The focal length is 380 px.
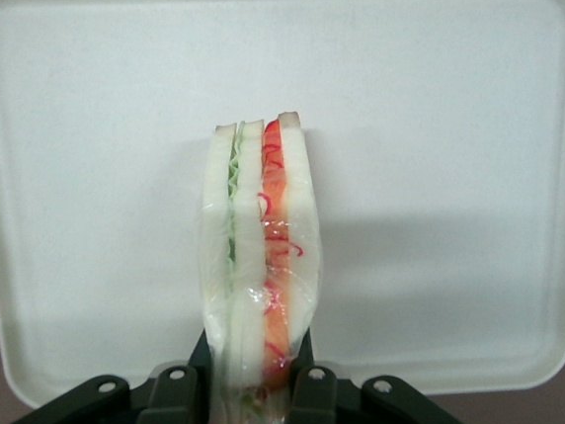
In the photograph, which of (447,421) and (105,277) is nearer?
(447,421)

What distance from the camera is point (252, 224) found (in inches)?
6.05

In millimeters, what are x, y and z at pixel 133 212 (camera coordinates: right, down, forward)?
(-95, 0, 246)

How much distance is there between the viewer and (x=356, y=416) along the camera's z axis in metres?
0.103

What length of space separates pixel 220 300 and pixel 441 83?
0.194 meters

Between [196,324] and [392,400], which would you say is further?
[196,324]

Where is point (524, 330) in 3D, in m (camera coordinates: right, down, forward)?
(0.171, 0.083, 0.264)

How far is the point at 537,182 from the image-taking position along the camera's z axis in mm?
250

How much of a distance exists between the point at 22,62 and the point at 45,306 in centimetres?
15.4

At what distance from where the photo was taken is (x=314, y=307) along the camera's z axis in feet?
0.471

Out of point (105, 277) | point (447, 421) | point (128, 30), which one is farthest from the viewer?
point (105, 277)

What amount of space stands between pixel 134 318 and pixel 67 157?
0.112m

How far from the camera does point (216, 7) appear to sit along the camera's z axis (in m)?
0.231

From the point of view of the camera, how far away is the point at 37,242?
24.7 cm

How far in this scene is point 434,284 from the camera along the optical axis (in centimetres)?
25.8

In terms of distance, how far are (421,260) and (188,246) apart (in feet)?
0.508

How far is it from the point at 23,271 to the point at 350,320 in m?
0.218

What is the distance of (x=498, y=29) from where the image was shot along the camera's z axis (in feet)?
0.777

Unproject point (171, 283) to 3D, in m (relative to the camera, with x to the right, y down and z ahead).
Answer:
(-0.073, 0.047, 0.253)

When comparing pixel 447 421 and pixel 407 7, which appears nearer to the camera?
pixel 447 421

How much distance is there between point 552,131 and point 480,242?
0.277 feet

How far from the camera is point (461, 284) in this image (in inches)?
10.16

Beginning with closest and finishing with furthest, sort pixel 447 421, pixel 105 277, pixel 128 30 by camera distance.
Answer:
pixel 447 421
pixel 128 30
pixel 105 277
